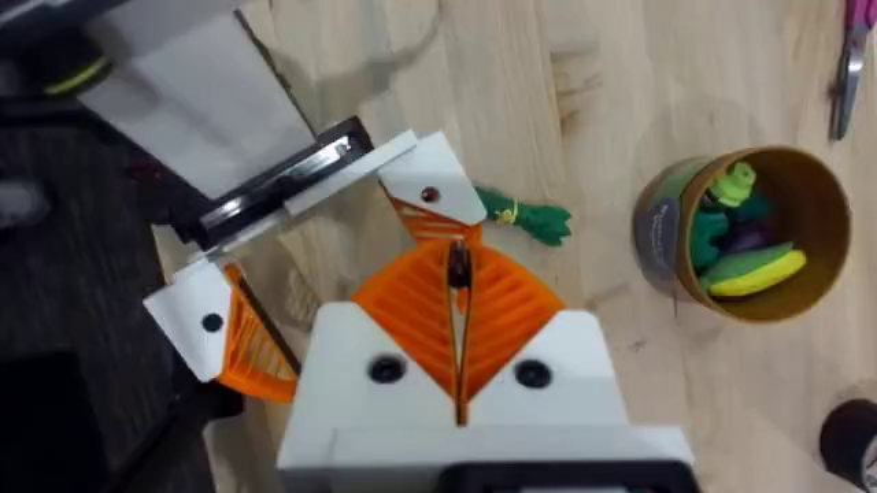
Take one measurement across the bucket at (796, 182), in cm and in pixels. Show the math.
Real size ≈ 13.8 cm
Edges: (732, 152), (753, 320)
Apparent size = √((753 − 732)² + (320 − 152)²) = 169 px
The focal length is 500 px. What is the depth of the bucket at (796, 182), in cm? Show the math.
Distance = focal length × real size ÷ apparent size = 500 × 13.8 ÷ 169 = 40.8 cm
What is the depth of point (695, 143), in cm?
47.1
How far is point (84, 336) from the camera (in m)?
1.19
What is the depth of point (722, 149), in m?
0.48
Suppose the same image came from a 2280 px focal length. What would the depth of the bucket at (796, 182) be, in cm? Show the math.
Distance = focal length × real size ÷ apparent size = 2280 × 13.8 ÷ 169 = 186.2 cm
